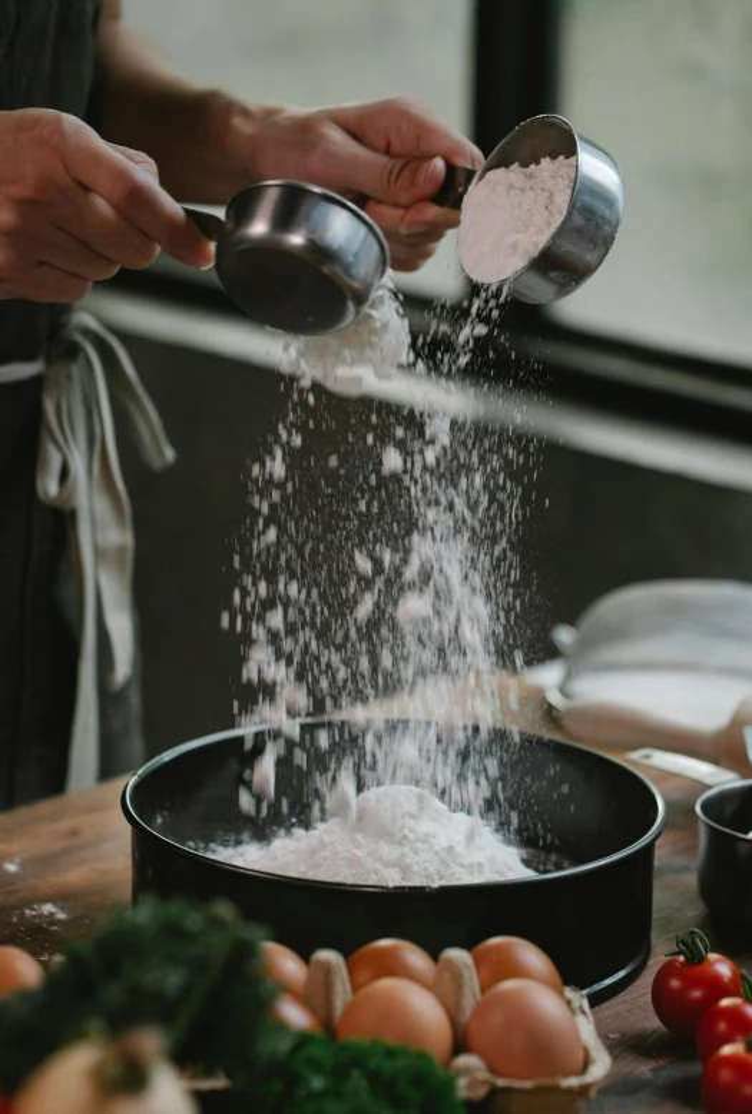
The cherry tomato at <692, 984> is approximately 35 millimeters in width.
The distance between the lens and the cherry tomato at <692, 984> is 897 millimeters.
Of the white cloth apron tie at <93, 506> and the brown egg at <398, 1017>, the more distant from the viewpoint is the white cloth apron tie.
